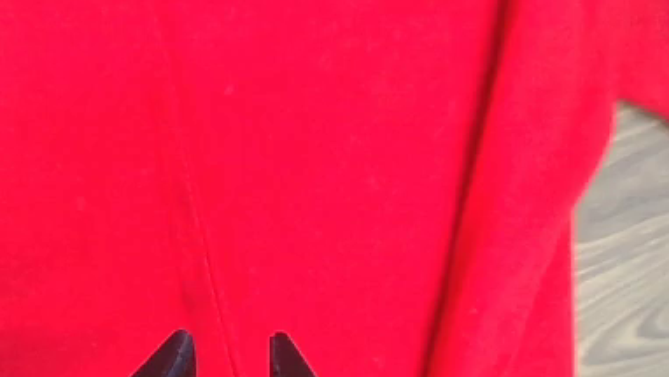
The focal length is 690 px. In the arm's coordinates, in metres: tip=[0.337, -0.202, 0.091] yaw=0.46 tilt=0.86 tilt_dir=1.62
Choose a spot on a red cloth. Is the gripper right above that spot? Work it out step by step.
Red cloth: at (305, 95)
Where the gripper would land: (141, 300)
Gap right in the picture ≈ 0.057 m
Gap up in the picture ≈ 0.066 m
Picture right, in the arm's axes = (cos(yaw), sin(yaw)) = (cos(0.46), sin(0.46)) = (0.896, 0.444)
Picture up, in the arm's axes = (-sin(yaw), cos(yaw)) = (-0.444, 0.896)
Move = gap right × picture right + gap up × picture up = 0.057 × (0.896, 0.444) + 0.066 × (-0.444, 0.896) = (0.022, 0.084) m
Goal = tip + move = (0.337, -0.202) + (0.022, 0.084) = (0.359, -0.118) m
Length of the move = √(0.022² + 0.084²) = 0.087 m
Lined up (within 0.02 m)? 0.087 ≥ 0.02, so no
